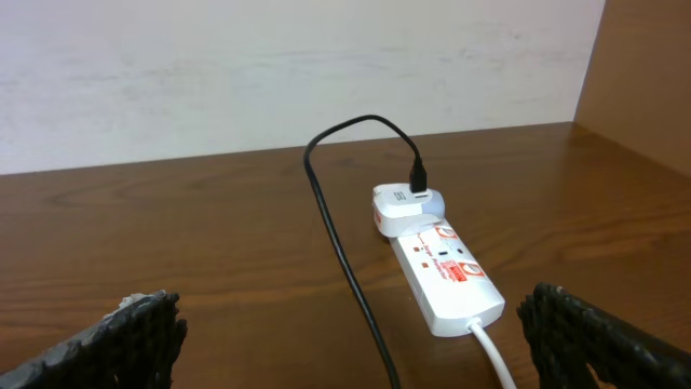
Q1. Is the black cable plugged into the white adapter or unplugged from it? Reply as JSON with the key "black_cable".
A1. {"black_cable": "plugged in"}

Q2. How far does the point at (x=491, y=172) lie from the point of view of this shot? (Unit: centimetres) Round it. Reply in plain English.
A2. Roughly 50 centimetres from the viewpoint.

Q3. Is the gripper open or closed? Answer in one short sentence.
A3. The gripper is open.

Q4. distance from the white plug @ (x=402, y=205) to the socket @ (x=449, y=275)? (Unit: centimetres) Round it. Reply in plain English.
A4. ~8 centimetres

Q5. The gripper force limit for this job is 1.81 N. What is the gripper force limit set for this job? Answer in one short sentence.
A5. The gripper force limit is 1.81 N.

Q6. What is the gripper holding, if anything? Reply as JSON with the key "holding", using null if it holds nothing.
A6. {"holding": null}

